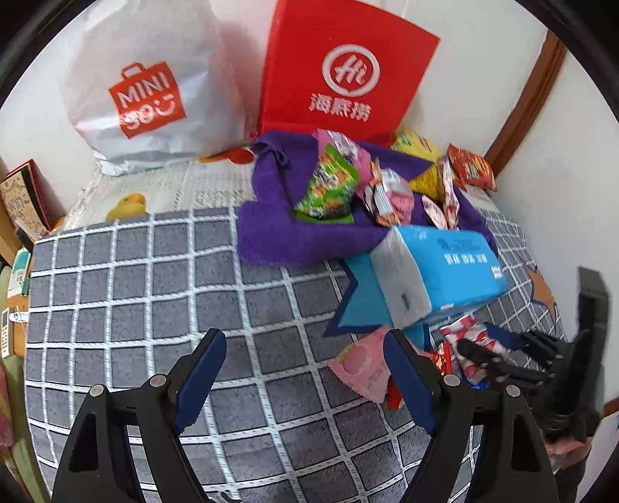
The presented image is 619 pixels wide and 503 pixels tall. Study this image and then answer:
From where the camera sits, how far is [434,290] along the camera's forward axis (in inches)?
6.73

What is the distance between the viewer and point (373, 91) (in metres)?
0.274

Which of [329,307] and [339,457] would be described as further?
[329,307]

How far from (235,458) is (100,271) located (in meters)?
0.201

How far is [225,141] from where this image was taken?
0.966ft

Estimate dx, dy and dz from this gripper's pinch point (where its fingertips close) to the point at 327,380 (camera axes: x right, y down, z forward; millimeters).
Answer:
(17, 51, 39)

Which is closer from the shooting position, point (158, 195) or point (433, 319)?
point (433, 319)

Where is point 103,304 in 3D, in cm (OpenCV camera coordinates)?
(-18.0, 3.2, 15.4)

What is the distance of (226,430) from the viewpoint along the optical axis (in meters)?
0.132

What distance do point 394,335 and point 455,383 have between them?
0.039 meters

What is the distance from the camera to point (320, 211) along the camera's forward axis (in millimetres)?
234

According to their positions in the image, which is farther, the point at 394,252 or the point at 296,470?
the point at 394,252

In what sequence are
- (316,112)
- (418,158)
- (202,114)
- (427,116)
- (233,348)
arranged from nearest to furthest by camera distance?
(233,348)
(202,114)
(316,112)
(418,158)
(427,116)

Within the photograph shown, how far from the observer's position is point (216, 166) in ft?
0.947

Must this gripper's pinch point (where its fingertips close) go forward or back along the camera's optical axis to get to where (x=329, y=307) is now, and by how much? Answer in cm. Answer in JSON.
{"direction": "forward", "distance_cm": 7.5}

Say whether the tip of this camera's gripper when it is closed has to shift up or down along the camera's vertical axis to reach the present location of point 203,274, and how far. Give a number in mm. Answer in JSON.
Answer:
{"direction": "up", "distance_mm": 30}

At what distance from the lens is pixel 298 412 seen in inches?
5.95

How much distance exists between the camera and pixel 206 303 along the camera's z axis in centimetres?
18.1

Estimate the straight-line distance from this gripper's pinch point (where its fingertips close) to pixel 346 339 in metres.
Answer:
0.075

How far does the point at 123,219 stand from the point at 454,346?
0.357 meters

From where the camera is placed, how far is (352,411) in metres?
0.158

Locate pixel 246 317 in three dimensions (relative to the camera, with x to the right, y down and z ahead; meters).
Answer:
(-0.047, 0.039, 0.185)

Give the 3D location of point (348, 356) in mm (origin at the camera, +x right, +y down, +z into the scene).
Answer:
(33, 67, 172)

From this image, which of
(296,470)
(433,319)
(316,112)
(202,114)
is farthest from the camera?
(316,112)

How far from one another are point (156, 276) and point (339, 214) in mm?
193

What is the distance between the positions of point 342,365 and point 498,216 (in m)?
0.518

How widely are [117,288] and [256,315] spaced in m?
0.134
